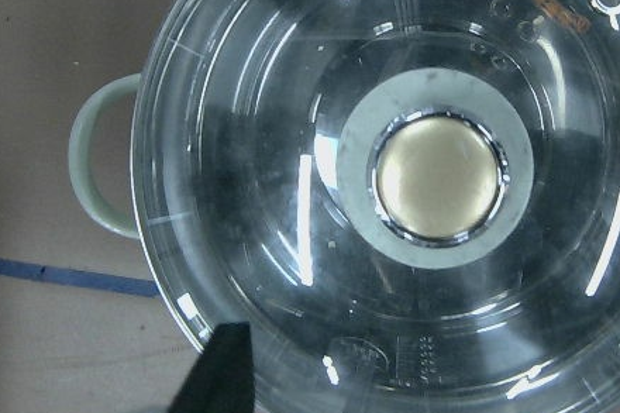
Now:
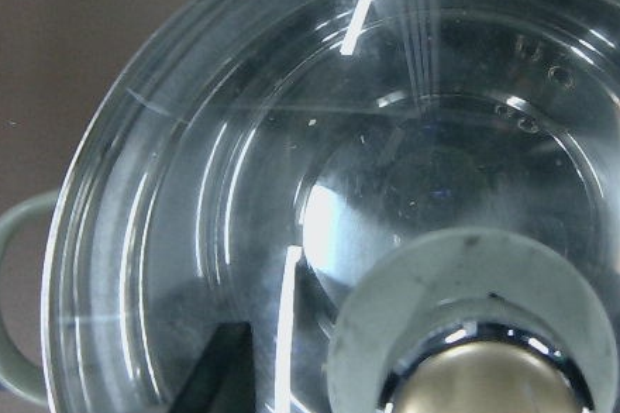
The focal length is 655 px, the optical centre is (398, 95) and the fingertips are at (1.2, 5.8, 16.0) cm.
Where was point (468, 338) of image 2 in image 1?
[428, 115]
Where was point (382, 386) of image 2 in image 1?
[371, 161]
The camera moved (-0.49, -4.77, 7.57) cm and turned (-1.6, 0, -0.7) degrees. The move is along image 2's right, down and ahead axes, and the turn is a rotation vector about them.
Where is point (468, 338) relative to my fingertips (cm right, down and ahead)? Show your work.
In image 1: (428, 115)
Lens distortion: small
With the camera's turn undone = (428, 115) rotated by (1.6, 0, 0.7) degrees = (428, 97)
Shift in y = 97 − 338 = -241 px
Pixels from centre = 97 − 95 = 2 px
Depth = (focal length × move down − pixels from centre × move ahead) / shift = (655 × (-4.77) − 2 × 7.57) / (-241) = (-3124.35 − 15.14) / (-241) = -3139.49 / (-241) = 13.0 cm
Right of the camera = (x − centre x) × depth / focal length = (468 − 398) × 13.0 / 655 = 1.4 cm
Down from the camera = (y − centre y) × depth / focal length = (338 − 95) × 13.0 / 655 = 4.8 cm
From the fingertips = (right, down, depth) − fingertips = (1.4, 4.8, 13.0) − (1.2, 5.8, 16.0) = (0.2, -1.0, -3.0) cm
Between the fingers? maybe
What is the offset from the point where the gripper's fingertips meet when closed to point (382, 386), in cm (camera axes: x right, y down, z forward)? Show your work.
In image 1: (371, 161)
Lens distortion: small
With the camera's turn undone = (371, 161) rotated by (1.6, 0, 0.7) degrees = (370, 142)
Shift in y = 142 − 386 = -244 px
Pixels from centre = 142 − 95 = 47 px
Depth = (focal length × move down − pixels from centre × move ahead) / shift = (655 × (-4.77) − 47 × 7.57) / (-244) = (-3124.35 − 355.79) / (-244) = -3480.14 / (-244) = 14.3 cm
Right of the camera = (x − centre x) × depth / focal length = (382 − 398) × 14.3 / 655 = -0.3 cm
Down from the camera = (y − centre y) × depth / focal length = (386 − 95) × 14.3 / 655 = 6.4 cm
From the fingertips = (right, down, depth) − fingertips = (-0.3, 6.4, 14.3) − (1.2, 5.8, 16.0) = (-1.5, 0.6, -1.7) cm
Between the fingers? yes
